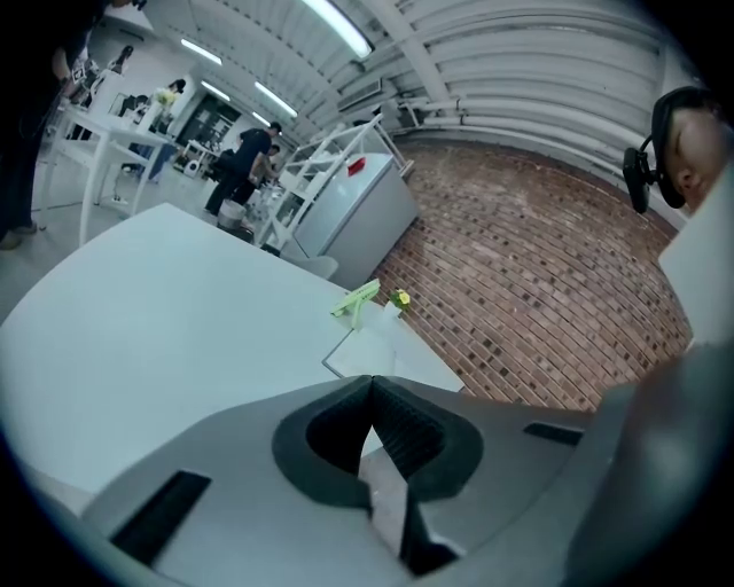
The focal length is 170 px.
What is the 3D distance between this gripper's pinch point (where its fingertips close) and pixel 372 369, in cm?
28.4

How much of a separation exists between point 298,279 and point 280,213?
178.7cm

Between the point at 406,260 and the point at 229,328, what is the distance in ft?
4.29

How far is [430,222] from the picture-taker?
4.438 ft

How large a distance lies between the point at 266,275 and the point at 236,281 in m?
0.11

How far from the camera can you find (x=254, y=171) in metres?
2.03

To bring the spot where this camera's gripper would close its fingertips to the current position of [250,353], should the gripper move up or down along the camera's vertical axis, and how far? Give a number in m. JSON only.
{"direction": "down", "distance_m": 0.039}

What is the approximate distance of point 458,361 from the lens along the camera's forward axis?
949 millimetres

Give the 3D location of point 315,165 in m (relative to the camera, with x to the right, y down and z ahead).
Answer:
(-0.625, -1.448, 1.711)

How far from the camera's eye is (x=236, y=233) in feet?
6.23

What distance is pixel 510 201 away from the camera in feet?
3.24

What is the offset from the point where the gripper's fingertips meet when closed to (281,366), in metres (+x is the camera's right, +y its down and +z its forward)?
(-0.144, 0.064, 0.127)

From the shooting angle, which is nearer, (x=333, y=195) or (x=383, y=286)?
(x=333, y=195)

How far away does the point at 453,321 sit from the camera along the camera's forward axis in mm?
1043

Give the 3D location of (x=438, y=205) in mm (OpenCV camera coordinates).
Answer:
(591, -729, 1351)

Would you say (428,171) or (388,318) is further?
(428,171)

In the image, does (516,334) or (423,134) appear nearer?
(516,334)

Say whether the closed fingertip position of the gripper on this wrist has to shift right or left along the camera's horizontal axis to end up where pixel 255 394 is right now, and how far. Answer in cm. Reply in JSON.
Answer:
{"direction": "left", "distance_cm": 14.8}

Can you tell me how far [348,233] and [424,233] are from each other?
0.65 metres

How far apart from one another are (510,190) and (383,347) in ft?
4.86

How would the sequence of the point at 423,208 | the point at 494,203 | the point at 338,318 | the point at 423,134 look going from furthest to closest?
the point at 423,134
the point at 423,208
the point at 494,203
the point at 338,318

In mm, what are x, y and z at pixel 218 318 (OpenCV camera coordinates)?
(-236, 44, 219)

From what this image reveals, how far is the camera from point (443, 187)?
4.508 ft

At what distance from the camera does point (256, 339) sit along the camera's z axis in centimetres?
24.4

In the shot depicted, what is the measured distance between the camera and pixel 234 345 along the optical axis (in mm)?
206

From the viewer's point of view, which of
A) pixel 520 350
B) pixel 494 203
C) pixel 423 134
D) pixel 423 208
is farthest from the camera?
pixel 423 134

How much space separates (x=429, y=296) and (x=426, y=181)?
1.17m
